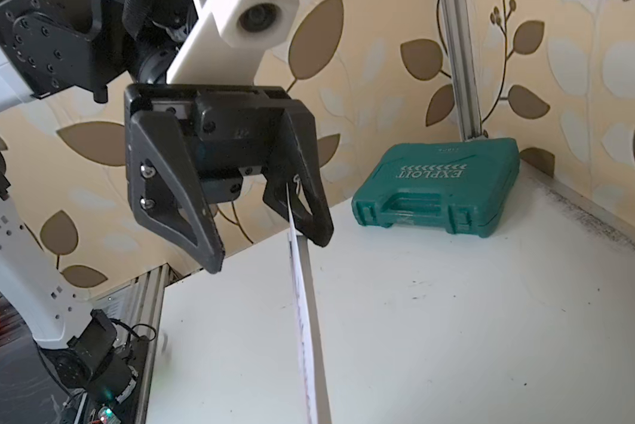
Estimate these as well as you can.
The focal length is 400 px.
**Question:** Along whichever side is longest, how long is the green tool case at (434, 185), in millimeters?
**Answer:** Best guess, 237 millimeters.

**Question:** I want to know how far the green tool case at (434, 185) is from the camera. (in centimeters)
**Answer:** The depth is 64.9 centimeters.

